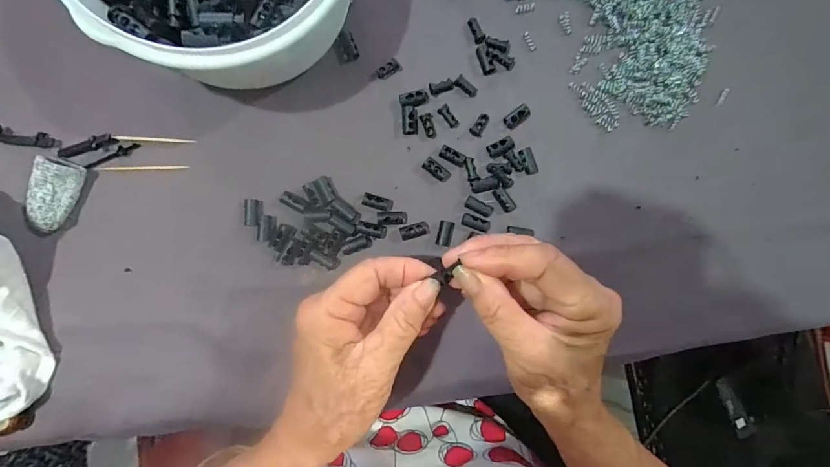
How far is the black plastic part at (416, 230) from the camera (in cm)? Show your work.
Edge pixels: (400, 234), (429, 226)
Physical span ~ 2.1 cm
Span in the image = sqrt((429 - 400)**2 + (234 - 226)**2) = 30 px
Focal length ~ 400 px
Depth = focal length * physical span / span in the image = 400 * 2.1 / 30 = 28.0 cm
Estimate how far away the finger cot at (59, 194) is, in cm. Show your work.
Edge pixels: (63, 160), (42, 234)
Physical span ~ 5.0 cm
Span in the image = sqrt((63 - 42)**2 + (234 - 160)**2) = 77 px
Depth = focal length * physical span / span in the image = 400 * 5.0 / 77 = 26.0 cm
